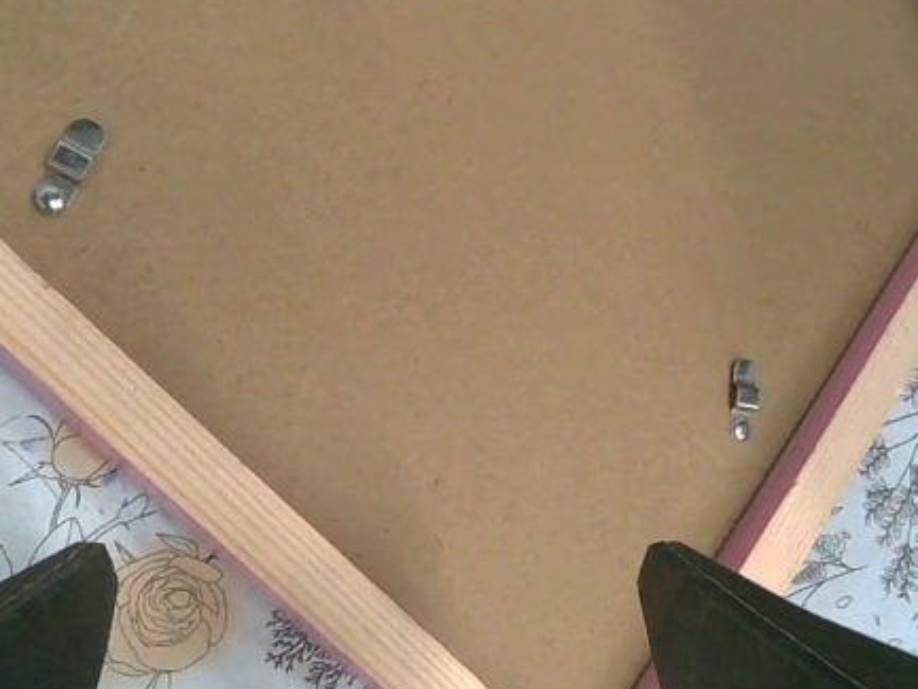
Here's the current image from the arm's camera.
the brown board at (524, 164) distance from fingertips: 13.0 centimetres.
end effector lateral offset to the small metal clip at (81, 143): 6.5 centimetres left.
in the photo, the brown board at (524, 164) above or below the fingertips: Above.
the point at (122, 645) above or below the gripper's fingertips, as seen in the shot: Below.
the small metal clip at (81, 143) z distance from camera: 19.6 centimetres.
